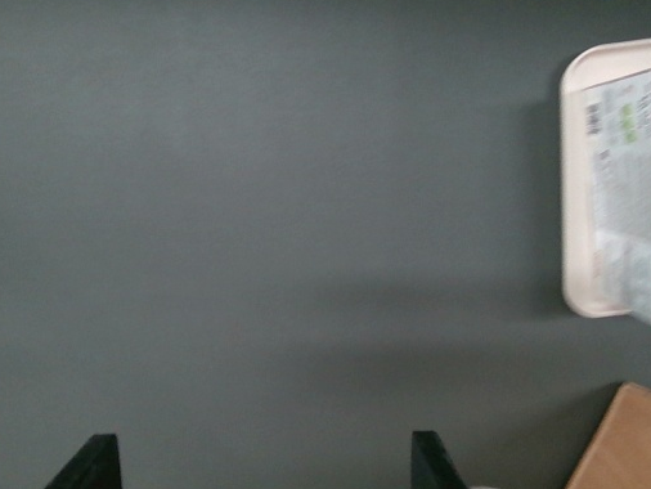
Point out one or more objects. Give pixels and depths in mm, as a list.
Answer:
- tray [578, 192]: 520 mm

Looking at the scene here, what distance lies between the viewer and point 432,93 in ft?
1.646

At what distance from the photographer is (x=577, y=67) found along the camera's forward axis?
0.501 meters

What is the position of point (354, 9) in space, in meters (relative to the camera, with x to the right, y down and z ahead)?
(0.027, -0.222, 0.487)

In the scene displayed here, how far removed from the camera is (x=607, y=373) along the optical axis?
554 mm

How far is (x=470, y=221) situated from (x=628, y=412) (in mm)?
260

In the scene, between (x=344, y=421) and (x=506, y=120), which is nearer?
(x=506, y=120)

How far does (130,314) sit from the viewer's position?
52.5cm

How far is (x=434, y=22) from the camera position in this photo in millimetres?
492

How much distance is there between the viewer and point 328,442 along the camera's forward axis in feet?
1.819

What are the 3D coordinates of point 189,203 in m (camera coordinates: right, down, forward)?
(-0.140, -0.041, 0.509)

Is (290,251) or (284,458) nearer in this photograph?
(290,251)

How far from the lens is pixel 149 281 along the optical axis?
20.46 inches

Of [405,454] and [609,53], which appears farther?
[405,454]

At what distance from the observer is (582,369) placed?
21.73 inches

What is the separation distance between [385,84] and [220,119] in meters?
0.165

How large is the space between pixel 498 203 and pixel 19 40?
0.499 meters

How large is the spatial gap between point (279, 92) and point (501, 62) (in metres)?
0.215
